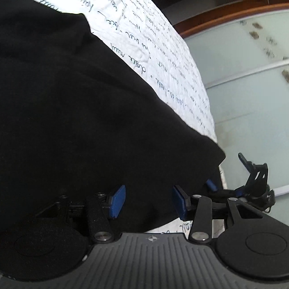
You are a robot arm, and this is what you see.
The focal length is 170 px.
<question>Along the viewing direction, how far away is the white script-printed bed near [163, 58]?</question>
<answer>35.1 centimeters</answer>
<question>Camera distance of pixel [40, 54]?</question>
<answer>10.0 centimeters</answer>
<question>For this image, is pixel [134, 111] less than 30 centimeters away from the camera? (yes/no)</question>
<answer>Yes</answer>
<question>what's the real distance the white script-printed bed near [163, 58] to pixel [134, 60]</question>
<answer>14.5 centimeters</answer>
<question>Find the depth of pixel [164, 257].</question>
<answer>4.9 centimeters</answer>
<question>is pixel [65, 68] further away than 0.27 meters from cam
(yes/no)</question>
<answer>No</answer>
